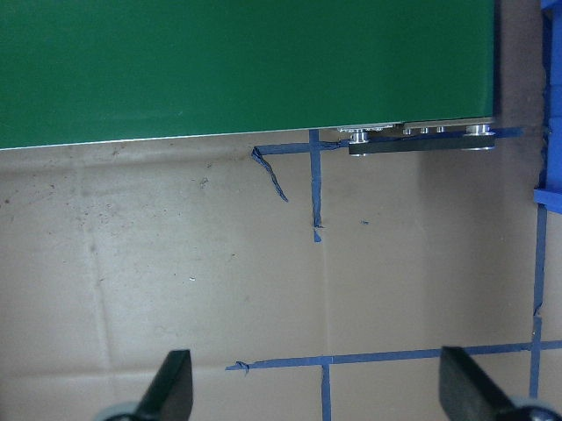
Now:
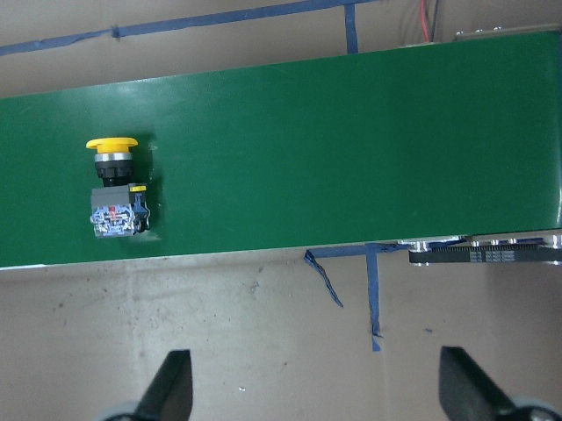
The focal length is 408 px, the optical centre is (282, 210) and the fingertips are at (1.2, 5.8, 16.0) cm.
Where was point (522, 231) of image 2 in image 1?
[449, 118]
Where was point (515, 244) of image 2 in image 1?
[442, 132]
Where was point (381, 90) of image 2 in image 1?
out of view
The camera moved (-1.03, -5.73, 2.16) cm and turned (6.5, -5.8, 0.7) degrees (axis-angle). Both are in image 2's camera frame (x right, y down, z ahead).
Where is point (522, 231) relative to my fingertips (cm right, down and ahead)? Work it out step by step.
In image 1: (449, 118)
Lens distortion: small
Without the rotation = (449, 118) rotated by (-6.5, 5.8, -0.7) degrees = (495, 160)
Disparity in y = 160 - 231 = -71 px
Pixels from centre = 160 - 210 = -50 px
Depth = (focal length * move down - pixels from centre * move ahead) / disparity = (408 * (-5.73) - (-50) * 2.16) / (-71) = (-2337.84 - (-108)) / (-71) = -2229.84 / (-71) = 31.4 cm
Right of the camera = (x - centre x) * depth / focal length = (522 - 282) * 31.4 / 408 = 18.5 cm
Down from the camera = (y - centre y) * depth / focal length = (231 - 210) * 31.4 / 408 = 1.6 cm
From the fingertips = (right, down, depth) - fingertips = (18.5, 1.6, 31.4) - (1.2, 5.8, 16.0) = (17.3, -4.2, 15.4) cm
Between the fingers? no
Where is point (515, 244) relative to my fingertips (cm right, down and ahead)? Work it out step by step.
In image 1: (442, 132)
Lens distortion: small
Without the rotation = (442, 132) rotated by (-6.5, 5.8, -0.7) degrees = (488, 174)
Disparity in y = 174 - 244 = -70 px
Pixels from centre = 174 - 210 = -36 px
Depth = (focal length * move down - pixels from centre * move ahead) / disparity = (408 * (-5.73) - (-36) * 2.16) / (-70) = (-2337.84 - (-77.76)) / (-70) = -2260.08 / (-70) = 32.3 cm
Right of the camera = (x - centre x) * depth / focal length = (515 - 282) * 32.3 / 408 = 18.4 cm
Down from the camera = (y - centre y) * depth / focal length = (244 - 210) * 32.3 / 408 = 2.7 cm
From the fingertips = (right, down, depth) - fingertips = (18.4, 2.7, 32.3) - (1.2, 5.8, 16.0) = (17.2, -3.1, 16.3) cm
Between the fingers? no
